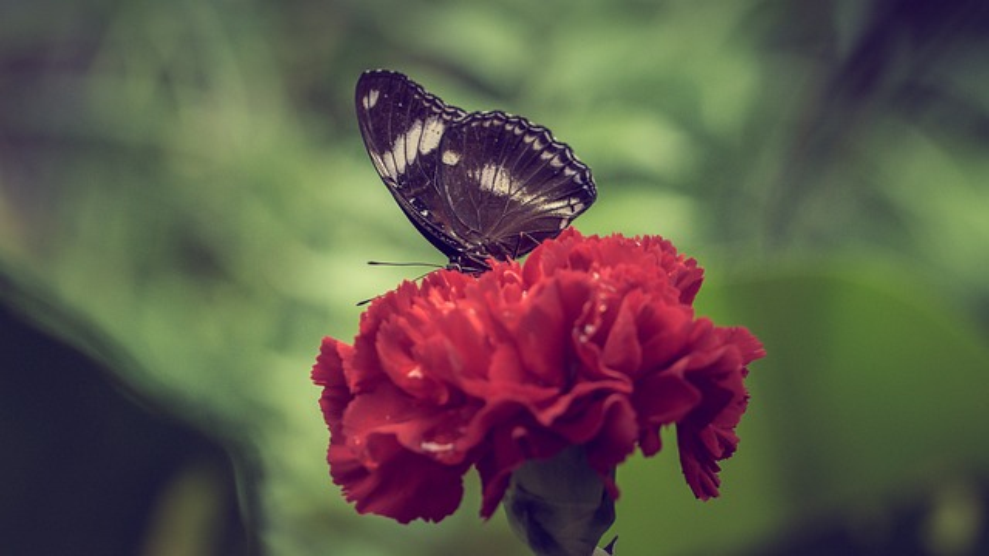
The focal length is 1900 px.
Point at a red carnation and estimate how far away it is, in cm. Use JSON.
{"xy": [532, 376], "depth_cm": 32.2}
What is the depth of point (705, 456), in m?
0.347
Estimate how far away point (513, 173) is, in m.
0.414
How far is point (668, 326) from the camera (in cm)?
32.2
